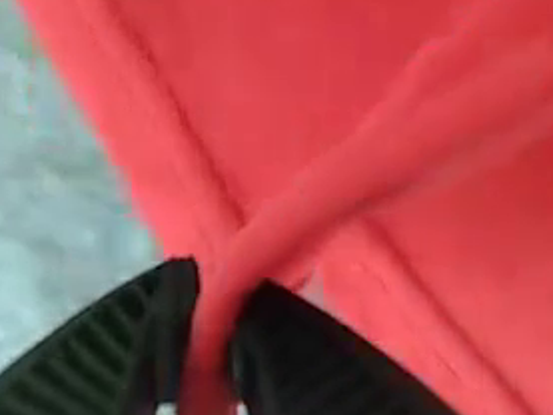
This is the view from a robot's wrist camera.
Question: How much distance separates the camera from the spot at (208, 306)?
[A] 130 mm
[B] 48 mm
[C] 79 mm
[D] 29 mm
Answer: [A] 130 mm

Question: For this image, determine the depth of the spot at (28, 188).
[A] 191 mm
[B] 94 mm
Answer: [A] 191 mm

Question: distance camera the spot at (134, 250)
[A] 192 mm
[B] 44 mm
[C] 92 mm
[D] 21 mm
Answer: [A] 192 mm

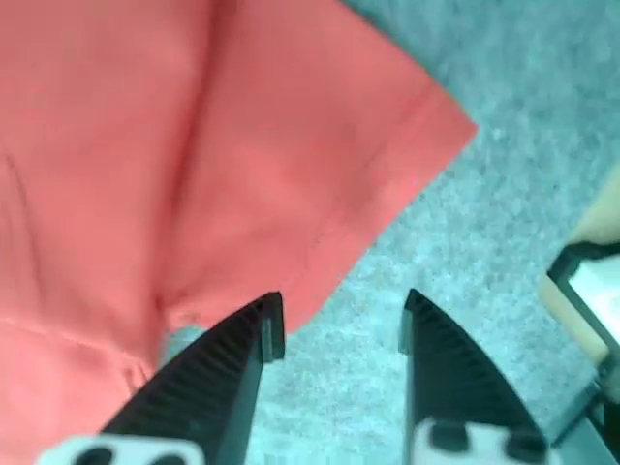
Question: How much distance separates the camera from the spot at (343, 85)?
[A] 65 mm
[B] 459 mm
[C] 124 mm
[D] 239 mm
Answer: [C] 124 mm

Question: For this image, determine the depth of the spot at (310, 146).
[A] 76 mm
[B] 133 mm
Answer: [B] 133 mm

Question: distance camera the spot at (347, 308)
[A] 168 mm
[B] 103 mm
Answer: [A] 168 mm

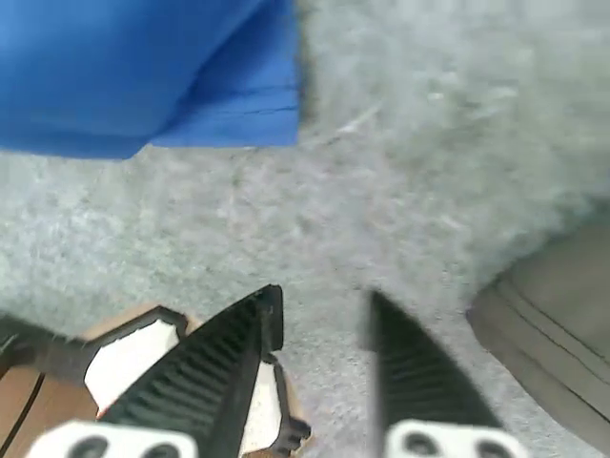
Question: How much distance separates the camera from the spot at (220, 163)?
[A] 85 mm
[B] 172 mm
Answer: [B] 172 mm

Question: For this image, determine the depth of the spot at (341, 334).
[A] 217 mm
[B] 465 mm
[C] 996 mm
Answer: [A] 217 mm

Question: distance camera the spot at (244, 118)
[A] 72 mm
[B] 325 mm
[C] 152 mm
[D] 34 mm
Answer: [C] 152 mm

